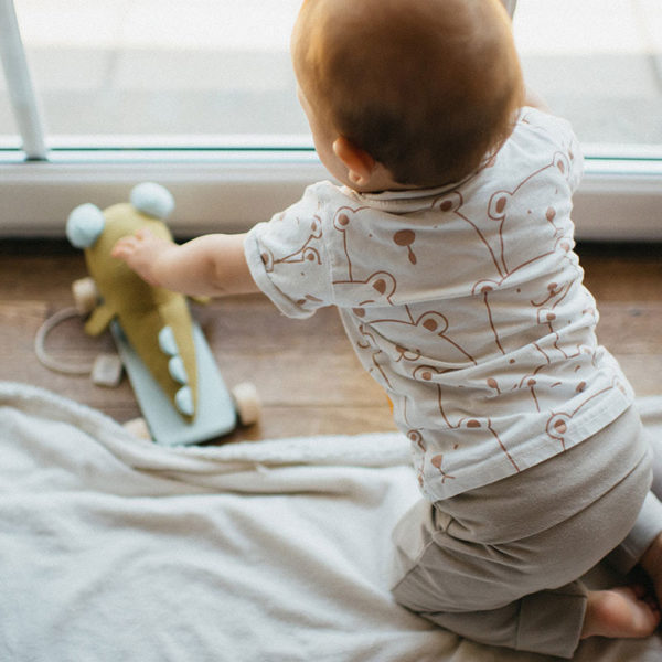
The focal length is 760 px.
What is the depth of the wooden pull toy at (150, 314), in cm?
105.8
